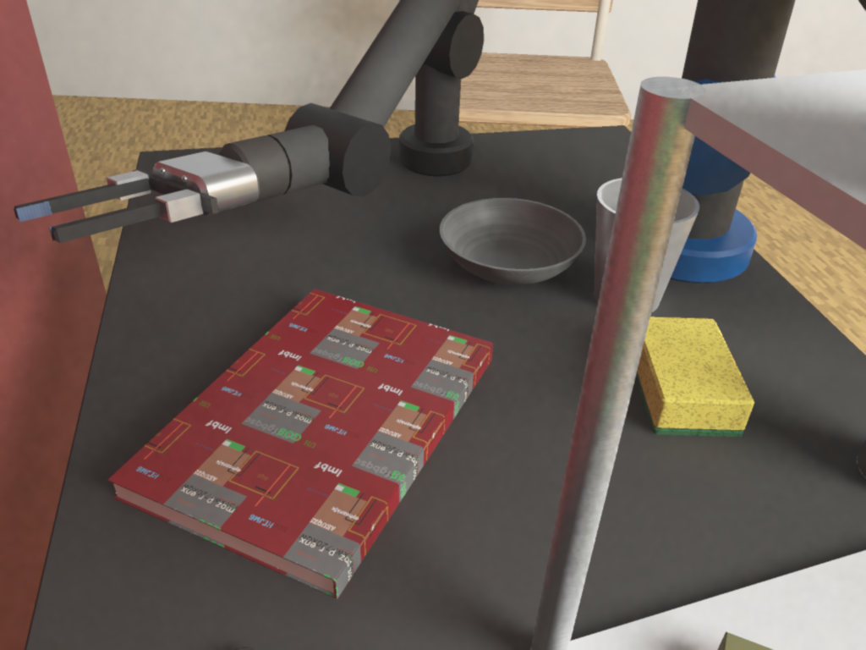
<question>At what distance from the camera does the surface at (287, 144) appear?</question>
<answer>64.3 centimetres</answer>
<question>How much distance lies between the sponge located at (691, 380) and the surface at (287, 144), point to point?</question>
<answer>37.7 centimetres</answer>
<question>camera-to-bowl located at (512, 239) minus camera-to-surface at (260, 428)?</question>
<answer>24.4 centimetres</answer>
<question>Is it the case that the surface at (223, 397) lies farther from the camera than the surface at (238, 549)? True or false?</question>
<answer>True</answer>
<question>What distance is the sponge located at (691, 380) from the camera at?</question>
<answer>55.8 centimetres</answer>
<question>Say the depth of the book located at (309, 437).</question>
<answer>52.3 centimetres</answer>
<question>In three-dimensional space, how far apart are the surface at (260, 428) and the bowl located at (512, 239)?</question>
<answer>35.3 centimetres</answer>
